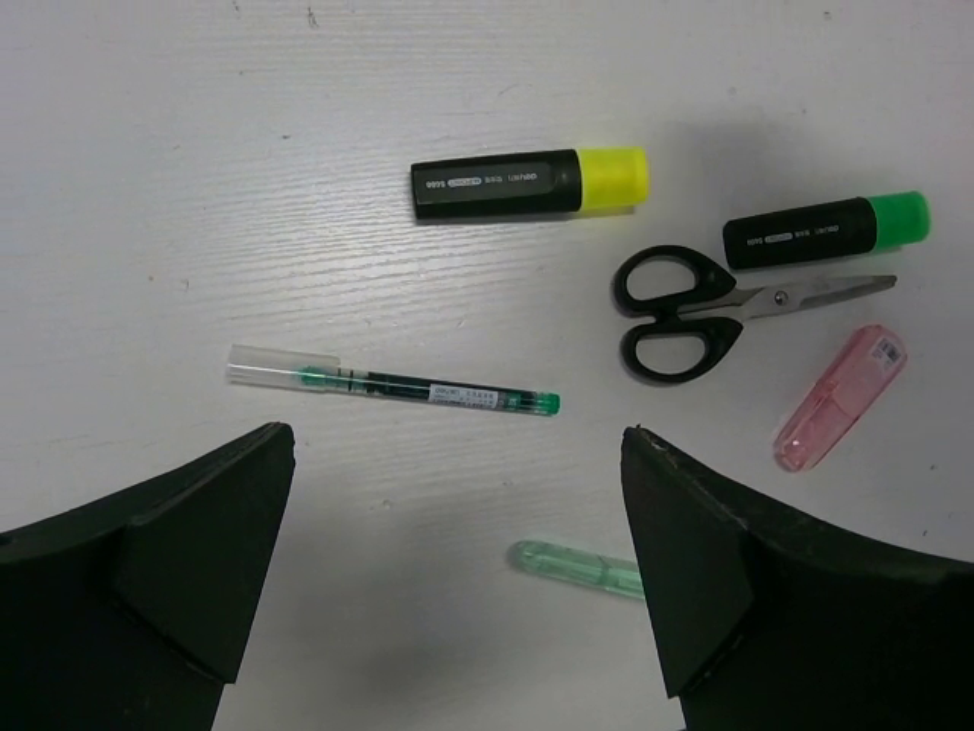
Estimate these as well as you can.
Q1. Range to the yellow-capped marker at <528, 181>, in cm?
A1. 25.6 centimeters.

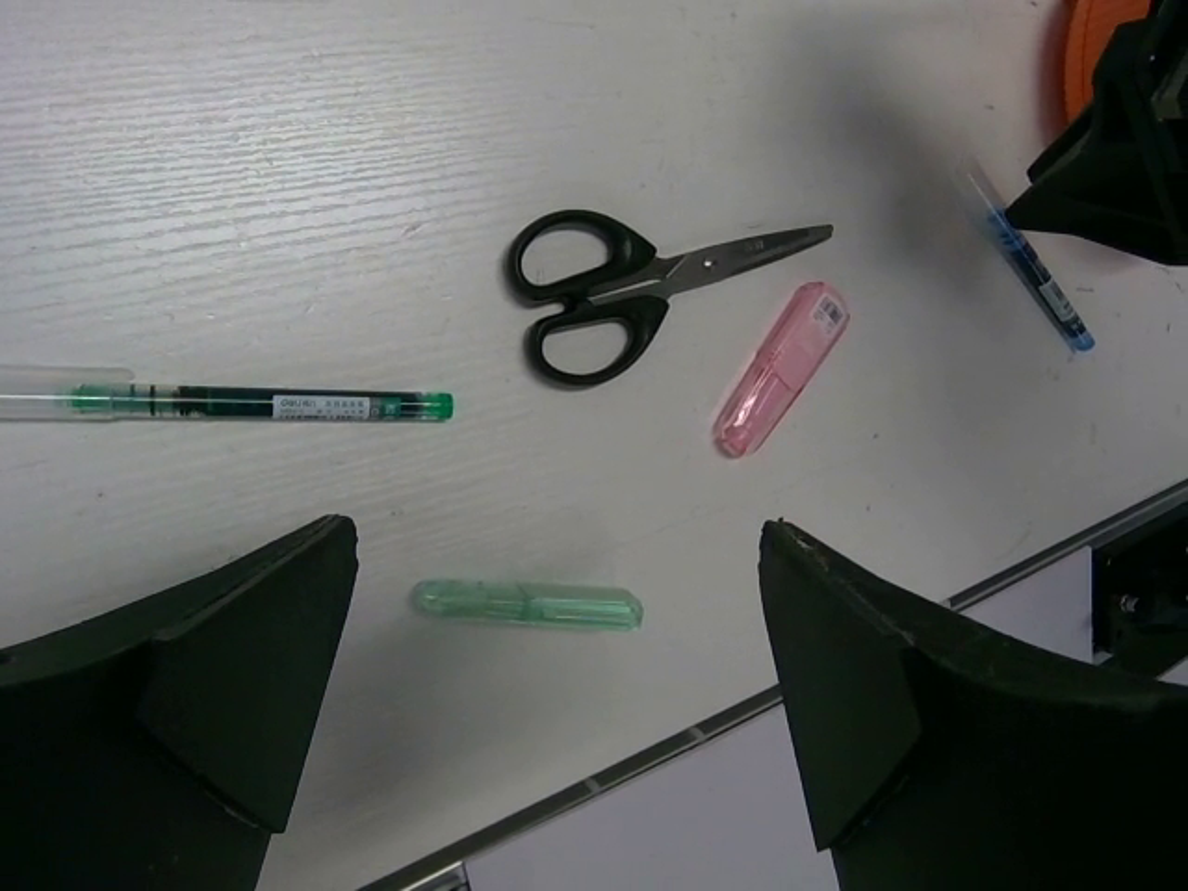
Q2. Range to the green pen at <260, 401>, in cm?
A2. 22.9 centimeters.

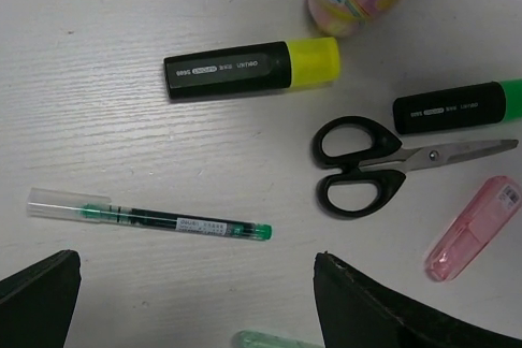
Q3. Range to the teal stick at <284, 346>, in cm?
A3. 25.2 centimeters.

